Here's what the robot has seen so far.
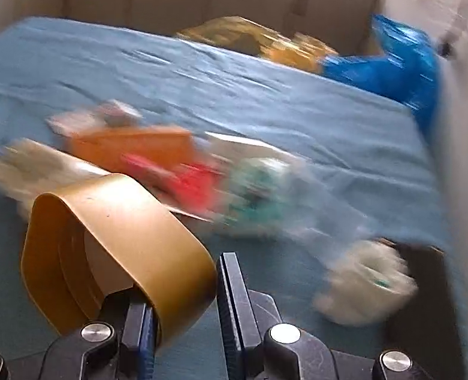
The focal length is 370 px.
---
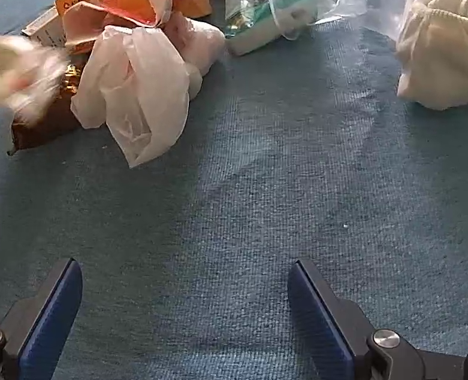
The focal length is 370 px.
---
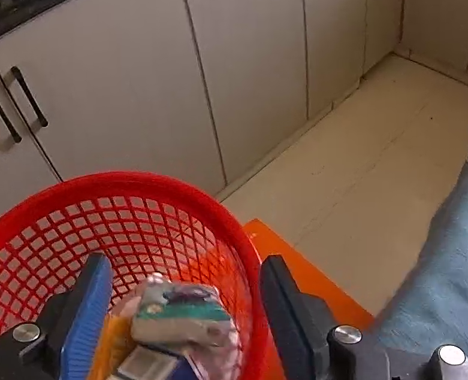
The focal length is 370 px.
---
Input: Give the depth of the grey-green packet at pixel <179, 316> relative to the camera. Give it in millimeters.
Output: 194
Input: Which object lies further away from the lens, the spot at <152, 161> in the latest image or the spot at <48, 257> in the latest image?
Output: spot at <152, 161> in the latest image
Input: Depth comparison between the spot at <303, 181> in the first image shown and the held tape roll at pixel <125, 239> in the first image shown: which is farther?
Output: spot at <303, 181> in the first image shown
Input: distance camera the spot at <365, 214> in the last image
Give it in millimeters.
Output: 1043
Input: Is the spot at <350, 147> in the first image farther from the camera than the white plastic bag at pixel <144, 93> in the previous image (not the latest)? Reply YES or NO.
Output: YES.
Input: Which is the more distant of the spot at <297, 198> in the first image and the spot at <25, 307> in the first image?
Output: spot at <297, 198> in the first image
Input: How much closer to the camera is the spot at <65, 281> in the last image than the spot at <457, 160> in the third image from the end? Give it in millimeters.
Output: 305
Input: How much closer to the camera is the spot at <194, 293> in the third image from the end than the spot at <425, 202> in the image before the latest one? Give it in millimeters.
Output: 31
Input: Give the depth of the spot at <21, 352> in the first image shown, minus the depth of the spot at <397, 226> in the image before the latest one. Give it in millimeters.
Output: 61
